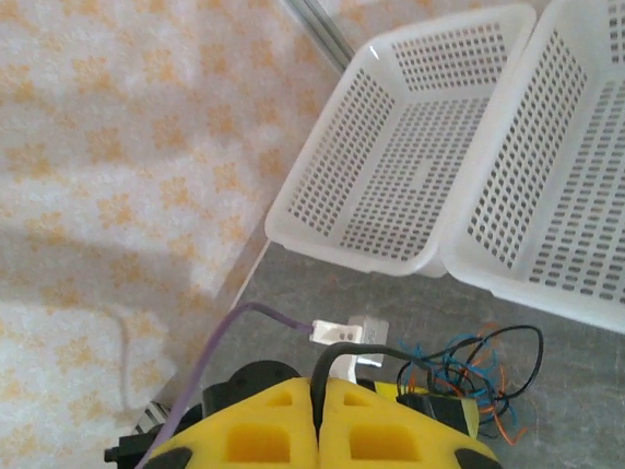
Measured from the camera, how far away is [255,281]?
0.705 m

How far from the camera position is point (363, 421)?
0.071 metres

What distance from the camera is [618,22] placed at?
43.3 centimetres

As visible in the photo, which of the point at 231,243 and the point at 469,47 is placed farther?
the point at 231,243

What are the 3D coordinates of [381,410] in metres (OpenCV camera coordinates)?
(0.012, 0.031, 0.075)

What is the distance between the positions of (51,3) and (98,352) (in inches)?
19.07

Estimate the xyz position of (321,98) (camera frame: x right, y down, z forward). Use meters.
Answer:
(0.019, -0.268, 0.847)

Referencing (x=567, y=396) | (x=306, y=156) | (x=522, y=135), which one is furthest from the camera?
(x=306, y=156)

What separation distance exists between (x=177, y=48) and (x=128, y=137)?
155 mm

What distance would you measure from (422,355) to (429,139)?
306 mm

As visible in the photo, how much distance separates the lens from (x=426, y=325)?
0.476 m

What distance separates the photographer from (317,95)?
2.753ft

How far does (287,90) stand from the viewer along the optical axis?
2.597 ft

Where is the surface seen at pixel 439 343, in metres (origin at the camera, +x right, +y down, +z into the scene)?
(0.137, 0.118, 0.455)

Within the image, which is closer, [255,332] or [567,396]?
[567,396]

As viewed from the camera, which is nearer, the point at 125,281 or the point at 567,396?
the point at 567,396

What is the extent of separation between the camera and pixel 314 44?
80.9 cm

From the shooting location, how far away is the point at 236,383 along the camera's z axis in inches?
11.25

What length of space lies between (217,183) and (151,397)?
38.4 centimetres

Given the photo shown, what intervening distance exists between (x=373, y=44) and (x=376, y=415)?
64.3 centimetres

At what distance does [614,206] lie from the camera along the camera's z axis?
1.324 feet

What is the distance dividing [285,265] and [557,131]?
41.2 centimetres

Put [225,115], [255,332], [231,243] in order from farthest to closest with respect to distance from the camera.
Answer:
[231,243] > [225,115] > [255,332]
